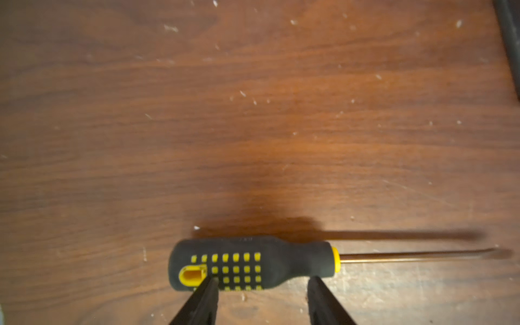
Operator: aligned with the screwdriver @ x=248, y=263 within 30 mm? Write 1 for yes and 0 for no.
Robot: 1
